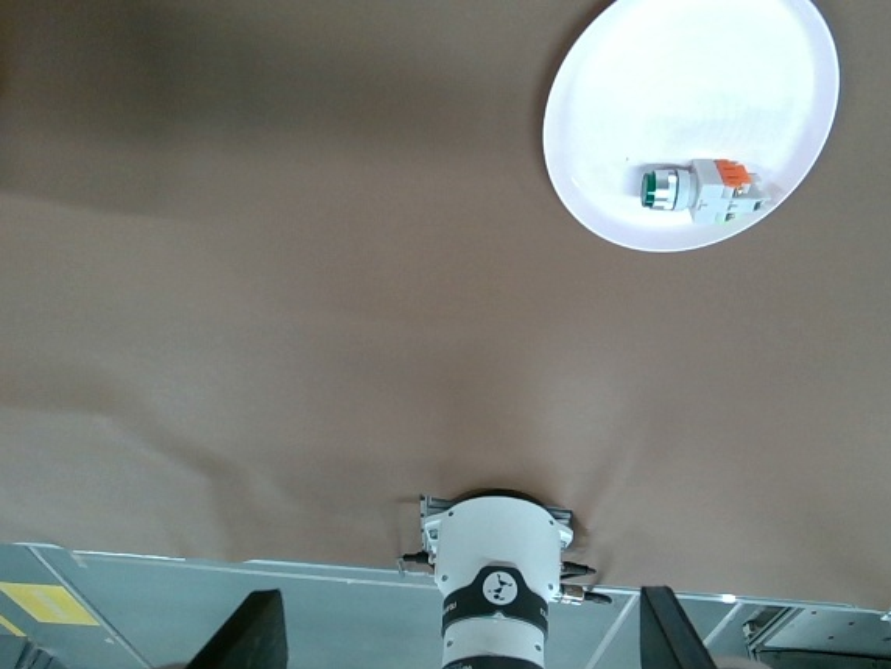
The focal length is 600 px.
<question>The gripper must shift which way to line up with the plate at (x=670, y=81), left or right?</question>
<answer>right</answer>
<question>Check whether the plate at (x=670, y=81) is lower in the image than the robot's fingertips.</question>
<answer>no</answer>
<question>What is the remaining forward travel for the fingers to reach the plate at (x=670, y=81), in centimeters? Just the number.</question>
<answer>24.4</answer>
